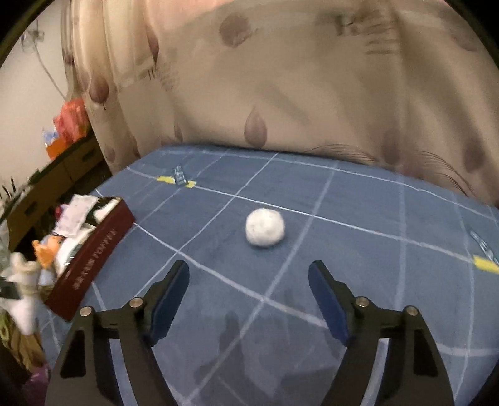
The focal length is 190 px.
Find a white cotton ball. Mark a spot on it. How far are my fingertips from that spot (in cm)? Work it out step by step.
Where the fingertips would meet: at (249, 265), depth ~ 12.9 cm
White cotton ball: at (265, 228), depth ~ 19.5 cm
Ahead = object depth - fingertip depth = 19.5 - 12.9 = 6.6 cm
Right of the fingertips ~ 1.7 cm
Down from the fingertips ~ -2.0 cm
Total distance = sqrt(ahead**2 + right**2 + down**2) = sqrt(6.6**2 + 1.7**2 + (-2.0)**2) = 7.1 cm
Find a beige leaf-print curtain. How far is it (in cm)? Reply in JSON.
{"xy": [312, 93], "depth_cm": 27.4}
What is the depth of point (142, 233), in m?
0.28
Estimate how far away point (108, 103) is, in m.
0.53
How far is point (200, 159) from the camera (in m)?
0.45
